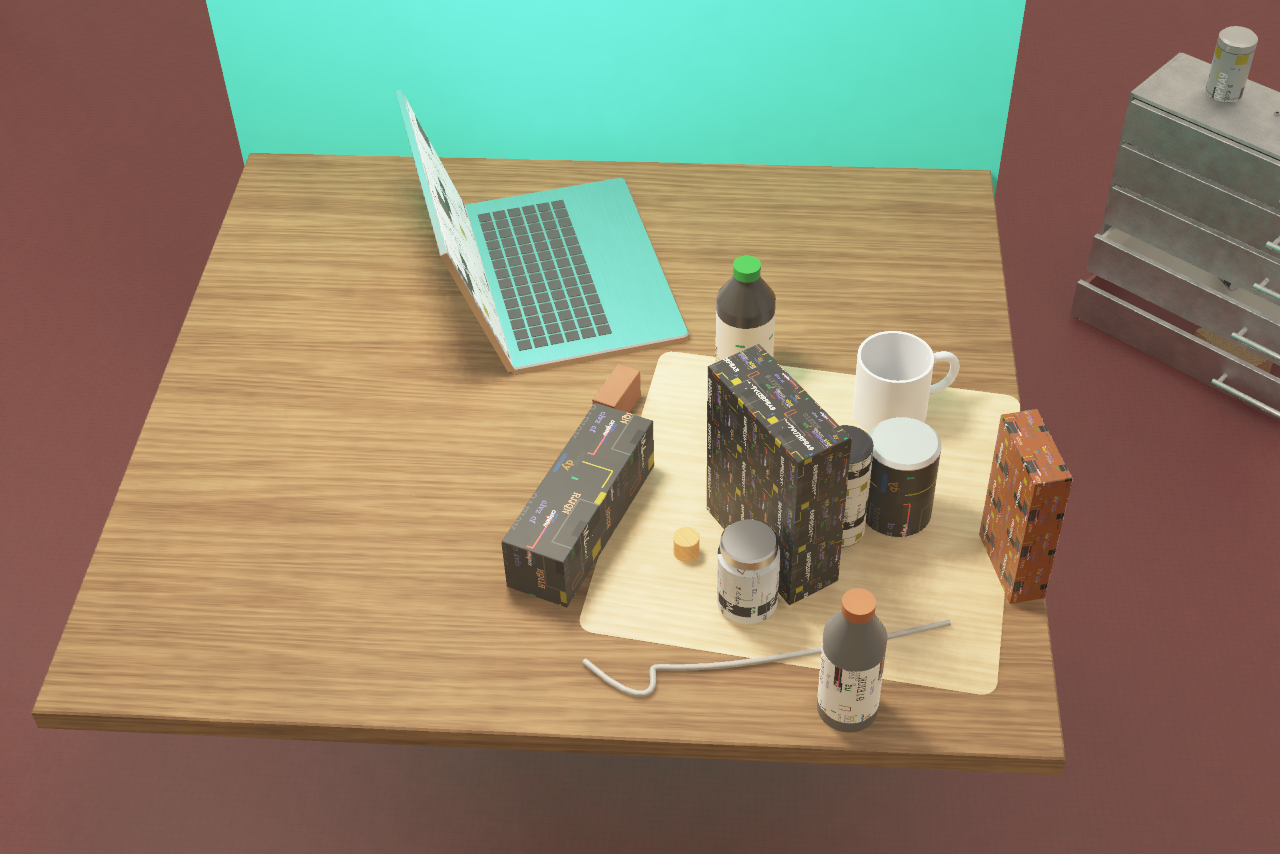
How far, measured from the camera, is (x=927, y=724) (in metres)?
1.582

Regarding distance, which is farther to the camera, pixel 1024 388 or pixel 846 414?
pixel 1024 388

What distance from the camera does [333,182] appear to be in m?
2.198

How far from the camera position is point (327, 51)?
212.6 cm

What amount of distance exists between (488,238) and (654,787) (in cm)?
97.7

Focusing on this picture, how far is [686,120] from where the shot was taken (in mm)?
2162

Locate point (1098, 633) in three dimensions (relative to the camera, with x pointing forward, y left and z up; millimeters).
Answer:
(2804, -765, -345)

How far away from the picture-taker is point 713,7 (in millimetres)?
2042

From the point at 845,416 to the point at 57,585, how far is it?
165.9 cm

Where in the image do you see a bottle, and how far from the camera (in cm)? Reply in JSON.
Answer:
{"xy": [852, 664], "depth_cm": 150.3}

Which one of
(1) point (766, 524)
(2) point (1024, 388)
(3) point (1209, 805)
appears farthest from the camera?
(2) point (1024, 388)

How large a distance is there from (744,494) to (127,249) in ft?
7.525

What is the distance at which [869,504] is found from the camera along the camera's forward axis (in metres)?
1.730

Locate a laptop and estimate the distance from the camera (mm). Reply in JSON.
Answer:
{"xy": [550, 267], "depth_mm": 2046}

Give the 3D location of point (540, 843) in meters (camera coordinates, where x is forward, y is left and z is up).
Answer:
(2.549, 0.151, -0.632)

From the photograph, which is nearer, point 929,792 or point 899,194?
point 899,194

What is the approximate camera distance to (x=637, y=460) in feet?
5.784

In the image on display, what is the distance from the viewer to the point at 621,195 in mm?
2144

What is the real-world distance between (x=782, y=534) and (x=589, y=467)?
0.730 feet
